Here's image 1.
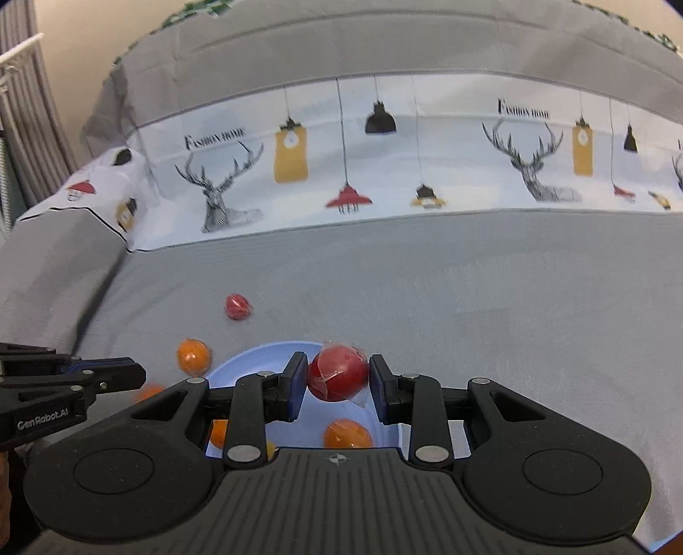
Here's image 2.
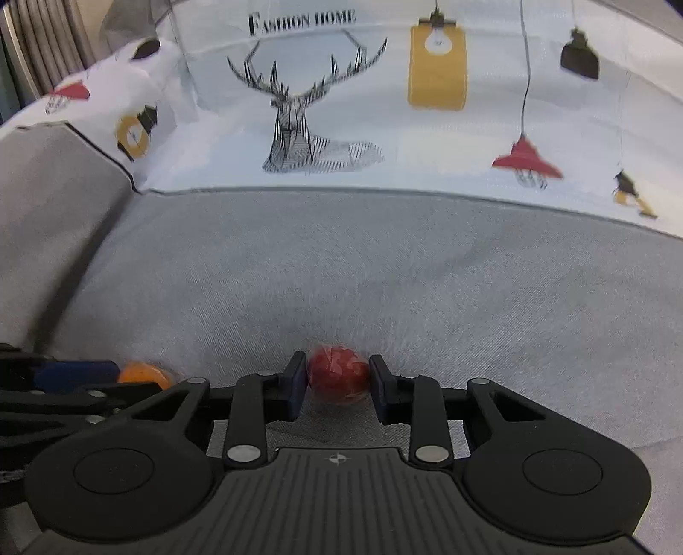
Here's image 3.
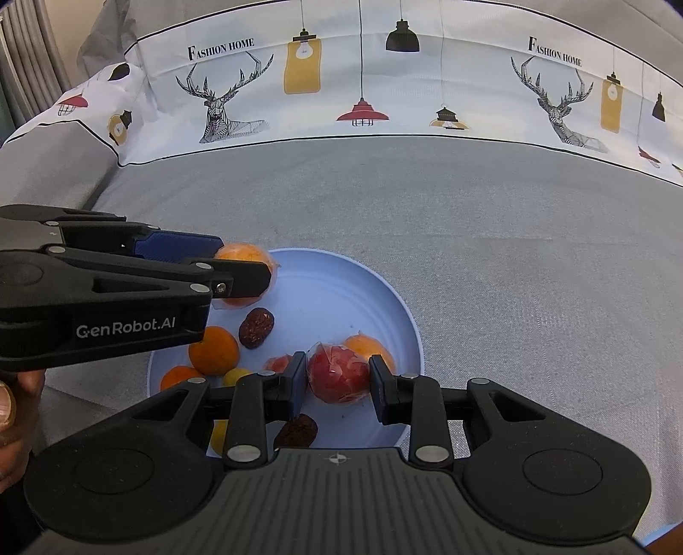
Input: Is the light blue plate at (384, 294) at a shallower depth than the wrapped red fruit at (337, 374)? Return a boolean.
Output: False
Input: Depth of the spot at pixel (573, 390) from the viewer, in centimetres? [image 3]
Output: 19.4cm
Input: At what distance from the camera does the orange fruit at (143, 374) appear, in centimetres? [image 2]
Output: 15.2cm
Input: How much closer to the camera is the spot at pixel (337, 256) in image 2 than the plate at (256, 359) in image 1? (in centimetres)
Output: 8.3cm
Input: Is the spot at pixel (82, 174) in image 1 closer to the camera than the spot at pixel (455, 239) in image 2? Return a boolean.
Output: False
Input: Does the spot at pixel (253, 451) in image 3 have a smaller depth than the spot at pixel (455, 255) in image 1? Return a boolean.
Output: True
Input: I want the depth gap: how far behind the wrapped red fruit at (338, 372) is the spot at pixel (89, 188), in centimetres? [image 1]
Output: 32.7cm
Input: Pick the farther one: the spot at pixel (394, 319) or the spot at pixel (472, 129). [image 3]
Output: The spot at pixel (472, 129)
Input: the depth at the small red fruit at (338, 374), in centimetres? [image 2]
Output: 13.1cm
